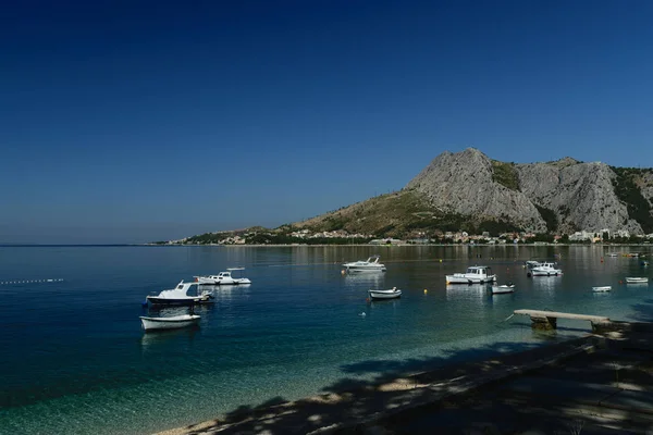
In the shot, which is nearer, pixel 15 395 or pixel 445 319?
pixel 15 395

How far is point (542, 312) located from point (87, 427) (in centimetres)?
3353

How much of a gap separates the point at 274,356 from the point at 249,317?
1754cm

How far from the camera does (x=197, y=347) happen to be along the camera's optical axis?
3409 cm

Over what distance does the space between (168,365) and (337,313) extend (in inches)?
884

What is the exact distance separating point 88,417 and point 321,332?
20690mm

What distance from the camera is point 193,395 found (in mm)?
23156

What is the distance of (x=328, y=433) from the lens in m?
14.0

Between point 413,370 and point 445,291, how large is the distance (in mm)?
42280

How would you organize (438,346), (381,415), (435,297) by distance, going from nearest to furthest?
(381,415) < (438,346) < (435,297)

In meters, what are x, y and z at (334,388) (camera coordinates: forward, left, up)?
(23.12, -0.41, -8.54)

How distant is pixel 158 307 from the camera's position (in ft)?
172

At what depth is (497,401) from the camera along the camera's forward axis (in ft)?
55.9

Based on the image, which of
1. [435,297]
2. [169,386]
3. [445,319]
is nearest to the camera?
[169,386]

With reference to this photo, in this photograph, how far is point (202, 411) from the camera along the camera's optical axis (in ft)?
68.0

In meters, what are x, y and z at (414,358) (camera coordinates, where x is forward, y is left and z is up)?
(29.09, -5.49, -8.83)

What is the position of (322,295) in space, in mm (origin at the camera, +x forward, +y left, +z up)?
(64875, 532, -10876)

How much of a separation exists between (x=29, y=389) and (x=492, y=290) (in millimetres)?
54037

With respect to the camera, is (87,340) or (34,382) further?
(87,340)

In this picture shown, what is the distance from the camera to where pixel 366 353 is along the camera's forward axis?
1211 inches

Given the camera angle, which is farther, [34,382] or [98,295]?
[98,295]

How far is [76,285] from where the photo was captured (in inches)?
3130

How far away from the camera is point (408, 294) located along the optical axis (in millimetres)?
64875
